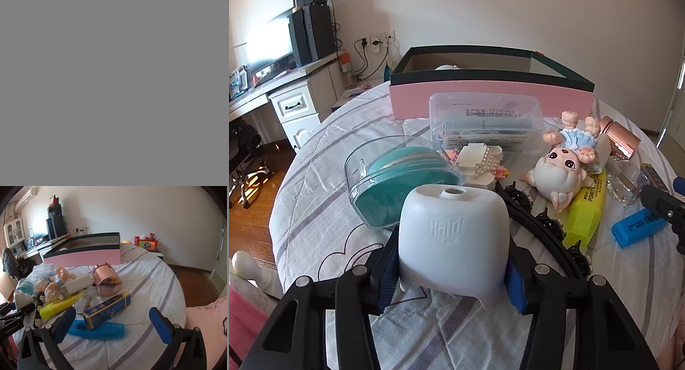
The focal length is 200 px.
Q: Is the block model at pixel 480,162 at less than 33 cm from the camera? (yes/no)
A: Yes
Q: What distance is the yellow highlighter at pixel 585,212 from the camera at? No need to be exact.
A: Maybe 12 cm.
Q: Which of these two is further from the camera: the black hair clip at pixel 539,222, the surface at 404,270?
A: The black hair clip at pixel 539,222 is further away.
Q: Which is nearer in depth, the surface at 435,33 or the pink cat figurine at pixel 562,166?
A: Pretty sure it's the pink cat figurine at pixel 562,166.
Q: If I'm looking through this camera, how far away is the surface at 462,30? No need to be exact.
A: Depth: 107 cm.
Q: What's the difference between how far the surface at 381,45 is and how far the surface at 425,66 is from the camera? No need to be exact.
A: 67 cm behind.
Q: the depth at the surface at 309,213? No need to be exact.
A: The surface at 309,213 sits about 13 cm away.
Q: What depth does the camera see the surface at 441,135 at? No need to be exact.
A: Roughly 15 cm from the viewpoint.
